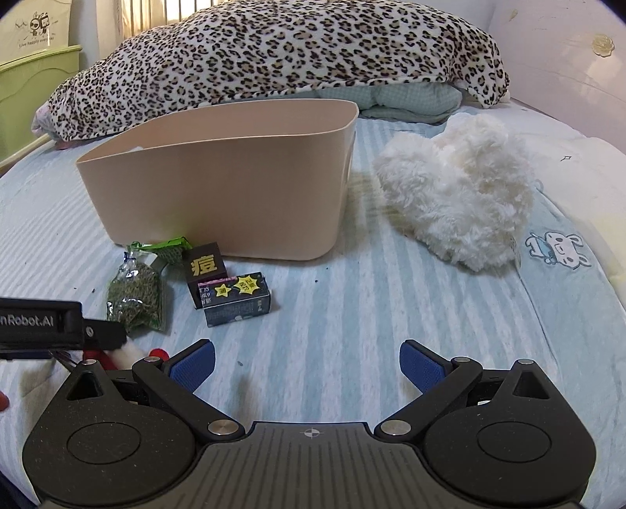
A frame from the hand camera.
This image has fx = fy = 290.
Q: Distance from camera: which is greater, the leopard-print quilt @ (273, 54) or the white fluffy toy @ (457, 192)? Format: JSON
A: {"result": "leopard-print quilt"}
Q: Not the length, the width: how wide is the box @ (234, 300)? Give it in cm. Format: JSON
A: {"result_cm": 3.2}
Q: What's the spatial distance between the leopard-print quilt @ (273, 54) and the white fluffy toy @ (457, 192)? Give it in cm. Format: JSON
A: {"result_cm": 58.9}
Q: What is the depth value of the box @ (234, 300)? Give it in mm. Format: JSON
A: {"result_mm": 203}
